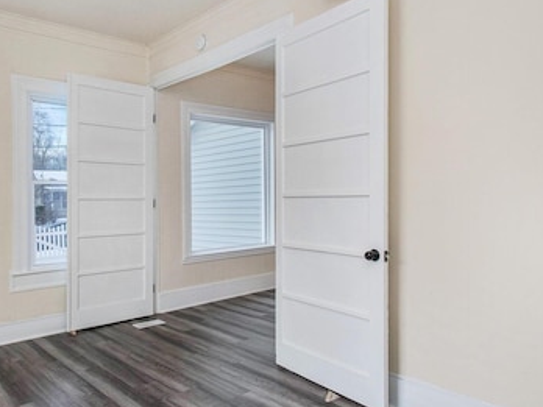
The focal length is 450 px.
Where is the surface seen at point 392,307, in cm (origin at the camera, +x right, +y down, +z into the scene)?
(69, 61, 289)

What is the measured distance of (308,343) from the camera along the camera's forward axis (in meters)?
3.20

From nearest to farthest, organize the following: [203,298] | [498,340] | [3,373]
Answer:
1. [498,340]
2. [3,373]
3. [203,298]

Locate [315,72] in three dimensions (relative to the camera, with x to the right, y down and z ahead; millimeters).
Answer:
(275, -873, 3042)

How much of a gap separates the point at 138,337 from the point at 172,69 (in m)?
2.63

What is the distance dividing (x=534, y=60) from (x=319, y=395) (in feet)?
7.27

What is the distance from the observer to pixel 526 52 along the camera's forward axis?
7.78ft

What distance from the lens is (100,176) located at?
4198 mm

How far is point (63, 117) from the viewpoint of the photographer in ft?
13.7

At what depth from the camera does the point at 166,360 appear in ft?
11.4

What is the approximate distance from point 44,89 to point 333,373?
134 inches

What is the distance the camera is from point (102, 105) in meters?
4.19

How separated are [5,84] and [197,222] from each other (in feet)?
9.93

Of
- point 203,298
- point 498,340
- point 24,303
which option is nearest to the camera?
point 498,340

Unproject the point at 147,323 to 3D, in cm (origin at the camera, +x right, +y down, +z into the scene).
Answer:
(-125, 120, 442)

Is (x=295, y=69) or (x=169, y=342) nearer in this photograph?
(x=295, y=69)

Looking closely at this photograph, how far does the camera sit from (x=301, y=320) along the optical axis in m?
3.23

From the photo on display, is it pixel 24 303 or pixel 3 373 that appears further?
pixel 24 303

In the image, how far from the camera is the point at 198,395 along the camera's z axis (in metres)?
2.93

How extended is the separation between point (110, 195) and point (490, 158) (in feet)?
10.6

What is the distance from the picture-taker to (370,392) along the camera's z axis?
2.81 meters

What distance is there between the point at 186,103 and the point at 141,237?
1632 millimetres

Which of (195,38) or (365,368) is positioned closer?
(365,368)
